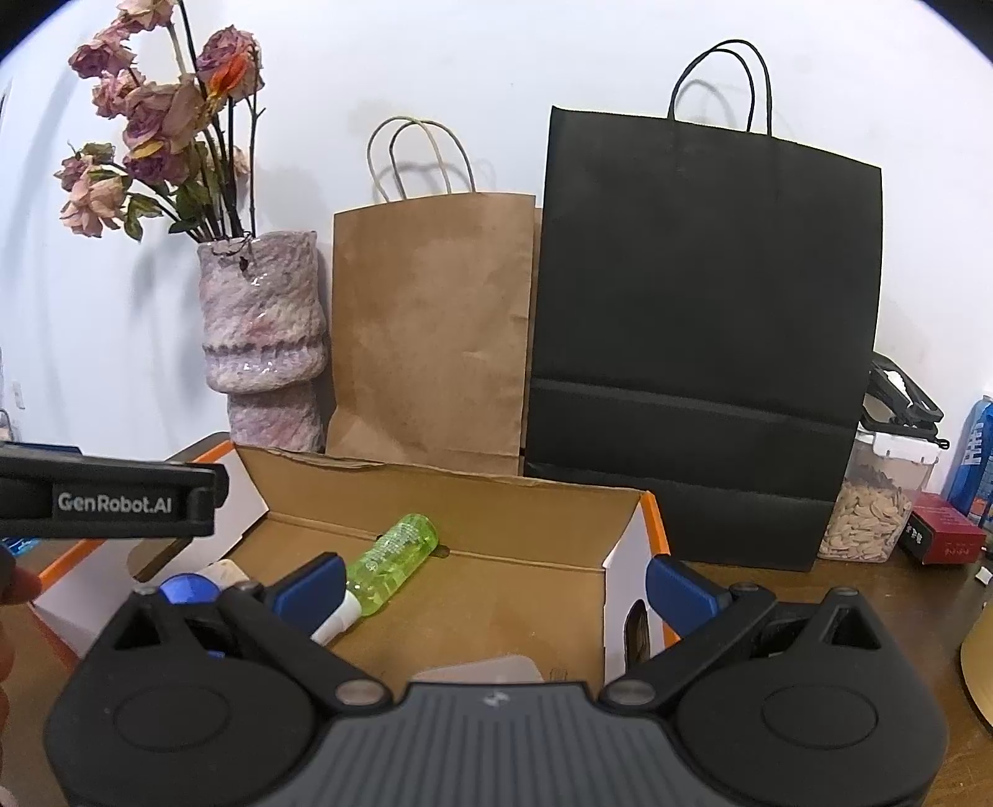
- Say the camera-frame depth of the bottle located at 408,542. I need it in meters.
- Roughly 0.298 m.
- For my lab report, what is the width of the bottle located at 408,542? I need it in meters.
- Around 0.031 m across.
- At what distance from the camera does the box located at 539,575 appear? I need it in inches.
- Approximately 12.4 in.
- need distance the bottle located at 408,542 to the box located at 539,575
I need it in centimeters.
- 9.4 cm
